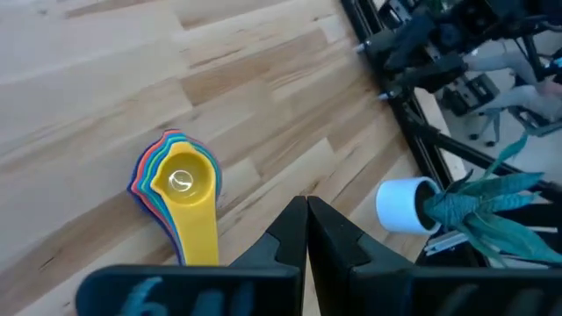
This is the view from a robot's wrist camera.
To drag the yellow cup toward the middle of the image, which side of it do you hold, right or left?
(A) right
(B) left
(A) right
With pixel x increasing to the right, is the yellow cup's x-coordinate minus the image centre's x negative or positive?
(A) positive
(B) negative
(B) negative
